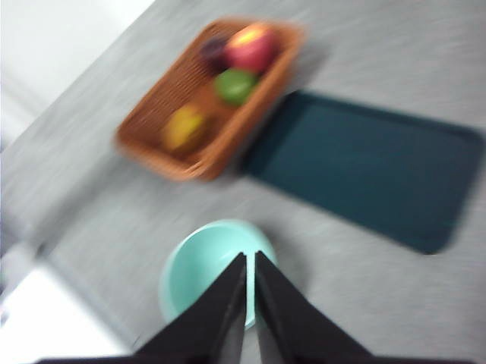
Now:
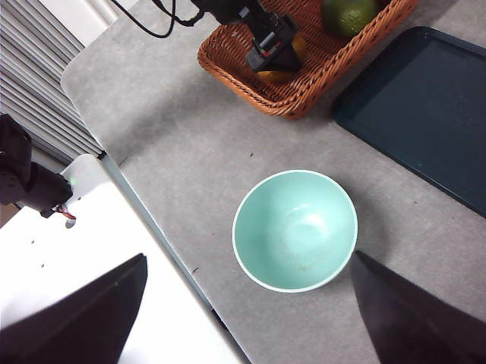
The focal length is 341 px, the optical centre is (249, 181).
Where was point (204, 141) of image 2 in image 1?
[133, 213]
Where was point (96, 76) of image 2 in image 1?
[22, 170]
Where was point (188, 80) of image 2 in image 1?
[113, 160]
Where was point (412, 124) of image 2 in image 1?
[307, 168]
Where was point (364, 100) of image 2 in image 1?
[267, 154]
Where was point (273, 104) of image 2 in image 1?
[187, 169]
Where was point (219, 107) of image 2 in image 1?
[144, 179]
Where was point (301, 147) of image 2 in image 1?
[221, 203]
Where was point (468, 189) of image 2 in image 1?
[358, 214]
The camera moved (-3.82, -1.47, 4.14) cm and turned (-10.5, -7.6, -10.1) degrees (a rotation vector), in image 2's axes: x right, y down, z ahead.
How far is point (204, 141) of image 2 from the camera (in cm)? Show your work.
In image 1: (133, 213)
Lens distortion: small
Corrected for the turn = (133, 213) rotated by (10.5, 7.6, 10.1) degrees = (183, 134)
Disparity in x = 183 - 204 = -21 px
Pixels from centre = 183 - 249 = -66 px
Depth = (focal length × move right - pixels from centre × move ahead) / disparity = (341 × (-3.82) - (-66) × 4.14) / (-21) = (-1302.62 - (-273.24)) / (-21) = -1029.38 / (-21) = 49.0 cm
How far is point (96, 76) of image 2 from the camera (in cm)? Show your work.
In image 1: (22, 170)
Lens distortion: small
Corrected for the turn = (22, 170) rotated by (10.5, 7.6, 10.1) degrees = (87, 75)
Disparity in x = 87 - 96 = -9 px, too small to triangulate
Depth by eye ≈ 64.8 cm
